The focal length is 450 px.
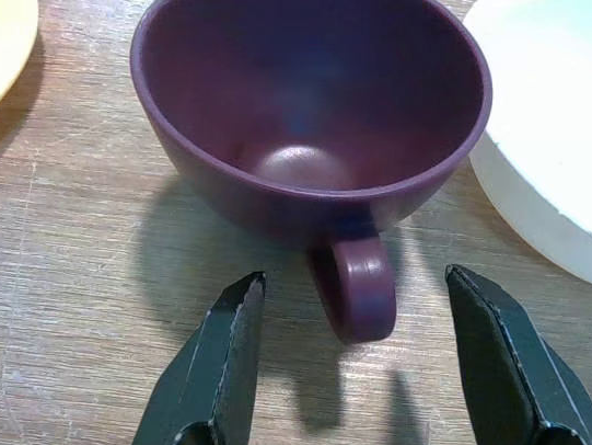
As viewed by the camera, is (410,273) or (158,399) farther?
(410,273)

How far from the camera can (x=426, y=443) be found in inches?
5.11

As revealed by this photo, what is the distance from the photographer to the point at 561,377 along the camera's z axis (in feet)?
0.223

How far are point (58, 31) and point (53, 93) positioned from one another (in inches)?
1.62

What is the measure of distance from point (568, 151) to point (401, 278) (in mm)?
107

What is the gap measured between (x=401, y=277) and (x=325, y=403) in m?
0.052

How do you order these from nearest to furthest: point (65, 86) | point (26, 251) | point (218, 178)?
1. point (218, 178)
2. point (26, 251)
3. point (65, 86)

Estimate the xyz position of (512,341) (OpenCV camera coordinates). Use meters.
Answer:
(0.037, 0.020, 0.074)

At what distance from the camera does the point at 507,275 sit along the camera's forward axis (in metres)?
0.162

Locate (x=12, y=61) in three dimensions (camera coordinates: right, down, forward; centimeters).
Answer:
(-10.5, -6.0, 17.2)

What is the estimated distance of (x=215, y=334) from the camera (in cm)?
8.0

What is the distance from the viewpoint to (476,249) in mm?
168

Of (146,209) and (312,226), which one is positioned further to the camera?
(146,209)

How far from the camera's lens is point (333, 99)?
0.161 m

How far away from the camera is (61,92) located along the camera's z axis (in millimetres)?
191

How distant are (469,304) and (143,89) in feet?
0.270

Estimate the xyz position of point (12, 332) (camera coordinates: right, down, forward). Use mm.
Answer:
(-86, 33, 139)

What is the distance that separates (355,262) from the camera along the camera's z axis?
10.0 centimetres

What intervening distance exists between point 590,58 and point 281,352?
20.5cm

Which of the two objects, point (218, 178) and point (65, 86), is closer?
point (218, 178)

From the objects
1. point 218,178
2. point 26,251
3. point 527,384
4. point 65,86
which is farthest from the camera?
point 65,86

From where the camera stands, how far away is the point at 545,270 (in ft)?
0.544

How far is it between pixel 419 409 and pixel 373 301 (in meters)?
0.059
